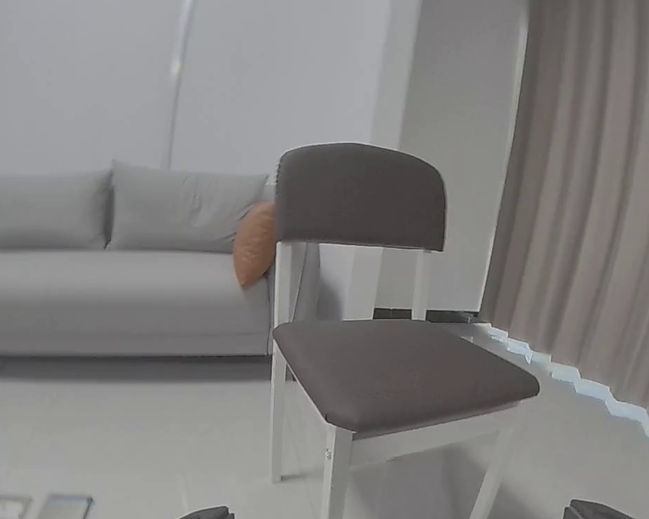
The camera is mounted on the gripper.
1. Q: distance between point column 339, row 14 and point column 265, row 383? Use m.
1.75 m or so.
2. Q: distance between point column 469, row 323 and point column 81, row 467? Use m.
2.34 m or so.
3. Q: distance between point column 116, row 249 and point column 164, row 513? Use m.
1.24 m or so.
